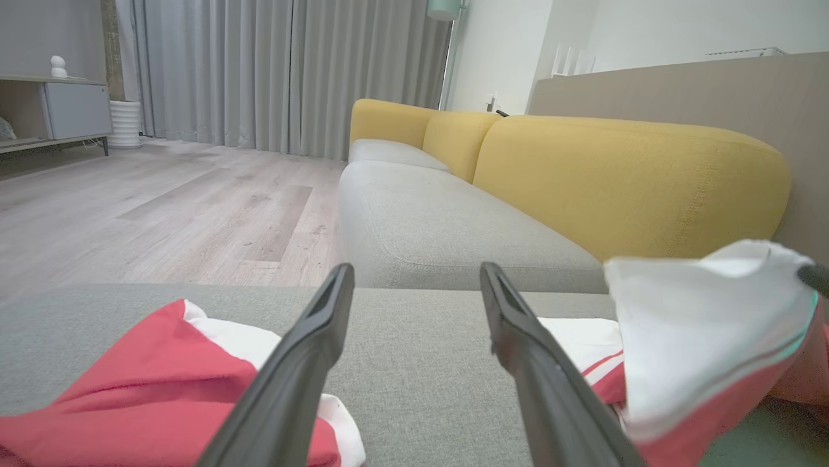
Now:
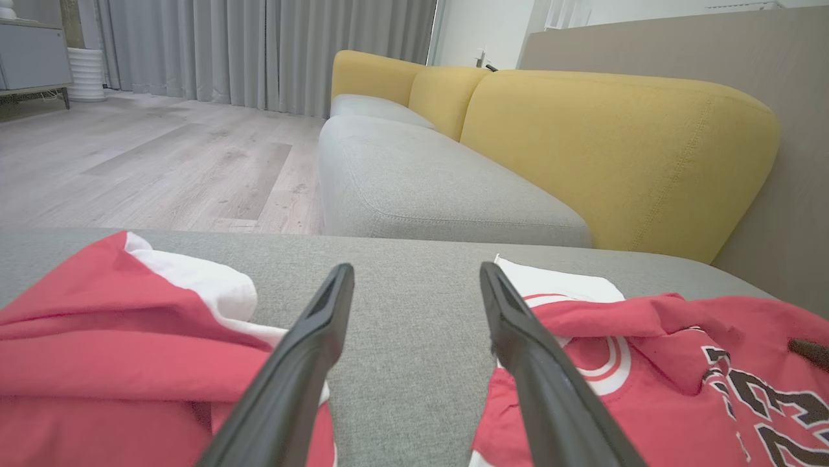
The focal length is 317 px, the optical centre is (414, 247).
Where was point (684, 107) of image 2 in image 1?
[691, 154]
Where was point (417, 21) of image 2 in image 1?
[430, 70]
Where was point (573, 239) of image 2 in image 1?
[590, 282]
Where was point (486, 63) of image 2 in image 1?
[496, 108]
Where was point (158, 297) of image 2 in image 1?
[219, 368]
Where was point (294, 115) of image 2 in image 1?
[314, 158]
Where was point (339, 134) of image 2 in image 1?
[358, 181]
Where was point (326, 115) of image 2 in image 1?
[345, 158]
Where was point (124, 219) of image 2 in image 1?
[156, 262]
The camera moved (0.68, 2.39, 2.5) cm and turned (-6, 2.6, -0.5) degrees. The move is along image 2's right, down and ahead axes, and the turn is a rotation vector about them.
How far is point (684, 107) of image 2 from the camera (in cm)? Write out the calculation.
Match in image 1: (691, 154)
Lens distortion: too large to triangulate
Estimated depth ~ 61.2 cm
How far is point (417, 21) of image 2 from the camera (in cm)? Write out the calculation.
Match in image 1: (430, 70)
Lens distortion: small
With the camera's turn undone = (430, 70) rotated by (6, -2.6, 0.5) degrees = (418, 24)
Parallax in y = 24 - 21 = 3 px, too small to triangulate
Estimated depth ~ 308.8 cm
